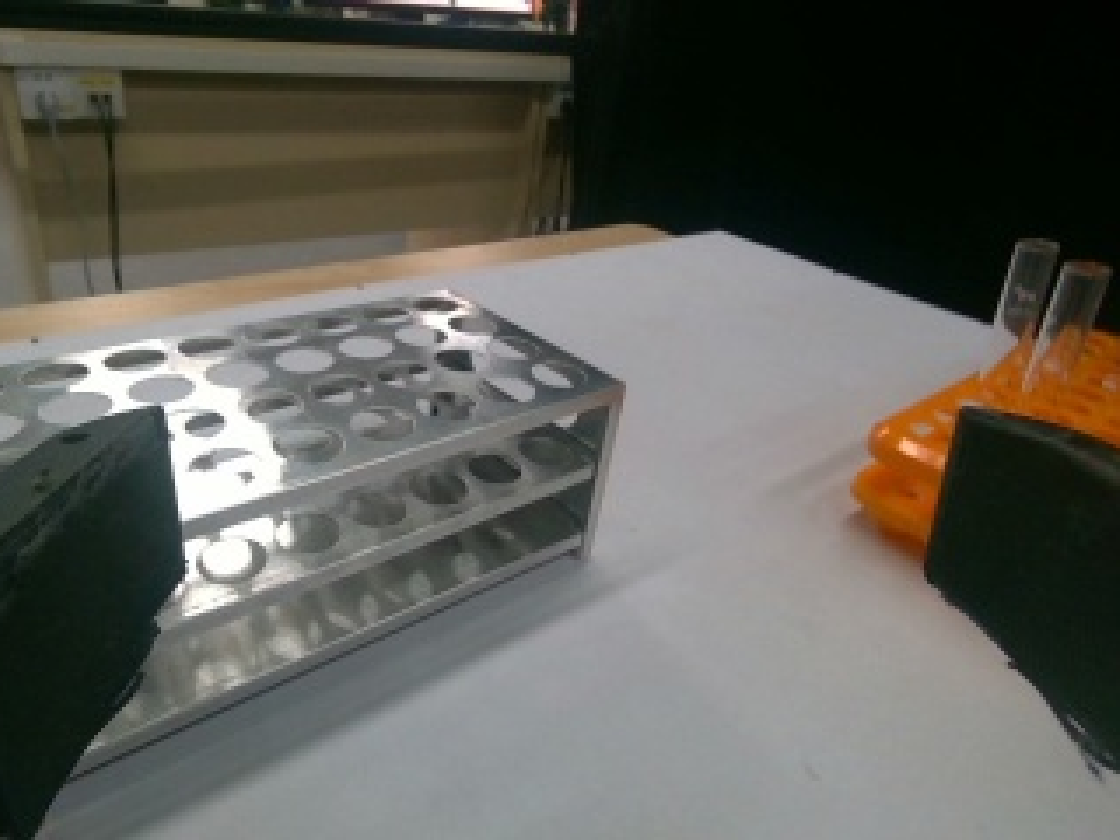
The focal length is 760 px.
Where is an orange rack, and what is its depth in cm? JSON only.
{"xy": [897, 481], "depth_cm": 30.7}
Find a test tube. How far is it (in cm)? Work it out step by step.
Location: (1083, 281)
Edges: (1044, 390), (1089, 264)
Span in pixels = sqrt((1089 - 1044)^2 + (390 - 264)^2) = 134 px
Physical span ≈ 5.4 cm
Depth = focal length * physical span / span in pixels = 760 * 5.4 / 134 = 30.6 cm
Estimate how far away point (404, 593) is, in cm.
24.3
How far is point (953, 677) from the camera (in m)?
0.254
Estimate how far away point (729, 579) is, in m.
0.290
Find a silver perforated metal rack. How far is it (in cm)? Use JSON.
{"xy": [397, 428], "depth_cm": 22.0}
